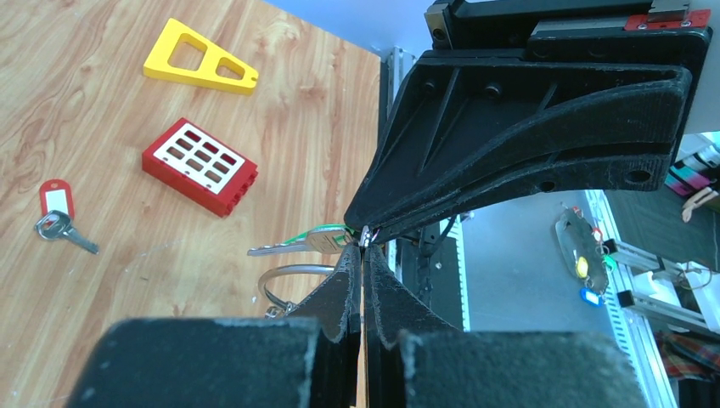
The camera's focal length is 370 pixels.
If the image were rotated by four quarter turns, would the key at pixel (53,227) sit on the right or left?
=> left
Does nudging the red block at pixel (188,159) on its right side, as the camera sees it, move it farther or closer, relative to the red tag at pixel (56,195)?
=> closer
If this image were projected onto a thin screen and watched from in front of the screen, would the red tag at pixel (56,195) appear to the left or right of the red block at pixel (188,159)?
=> left
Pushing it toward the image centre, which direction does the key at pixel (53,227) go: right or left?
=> right
